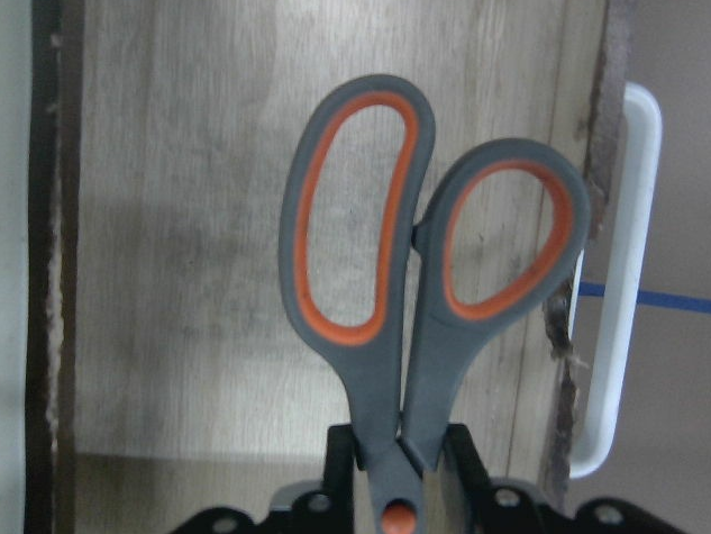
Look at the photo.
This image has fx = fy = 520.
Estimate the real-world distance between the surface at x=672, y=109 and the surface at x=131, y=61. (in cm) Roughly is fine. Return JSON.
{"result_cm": 33}
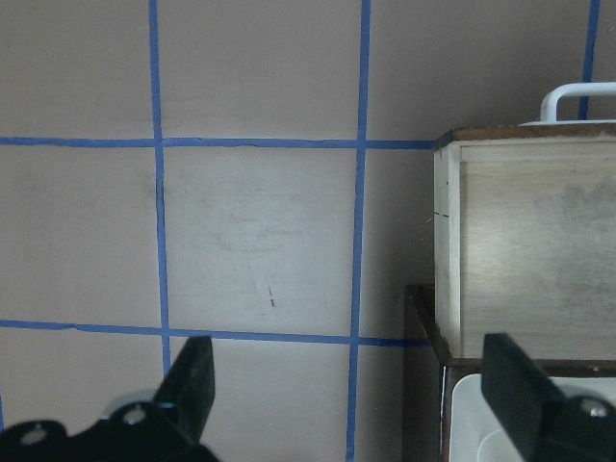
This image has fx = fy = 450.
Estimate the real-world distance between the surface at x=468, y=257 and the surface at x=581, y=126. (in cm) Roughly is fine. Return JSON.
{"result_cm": 14}
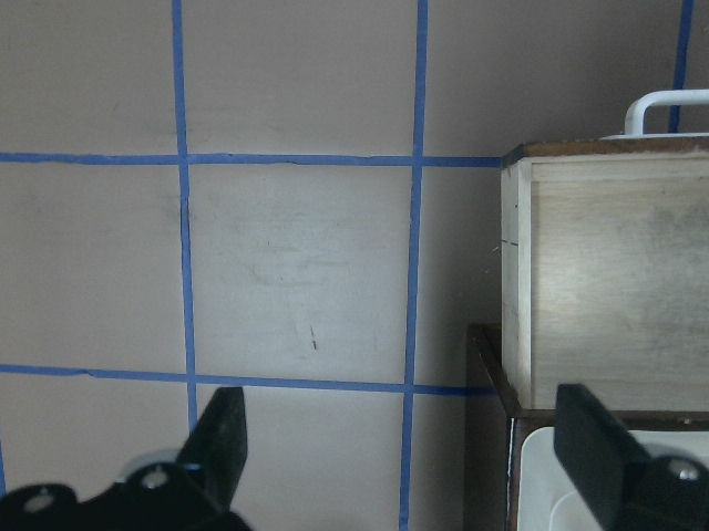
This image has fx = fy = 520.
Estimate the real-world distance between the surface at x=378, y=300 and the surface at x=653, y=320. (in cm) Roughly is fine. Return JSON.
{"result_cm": 25}
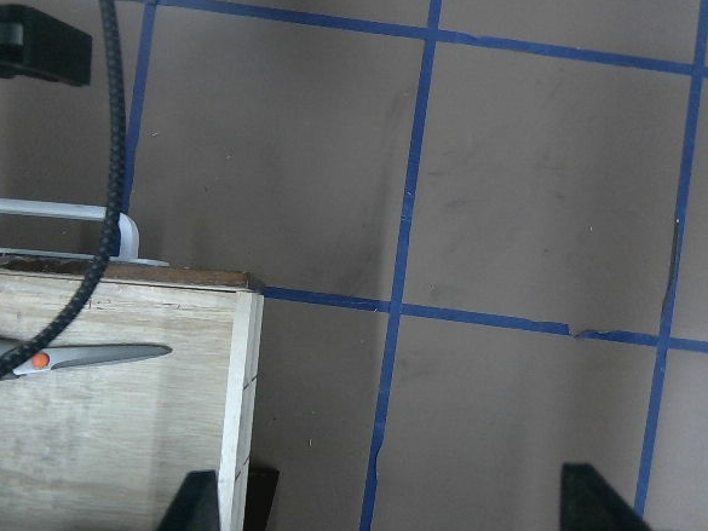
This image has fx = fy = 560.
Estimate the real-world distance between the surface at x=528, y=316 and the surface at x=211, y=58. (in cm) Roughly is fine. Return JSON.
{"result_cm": 35}
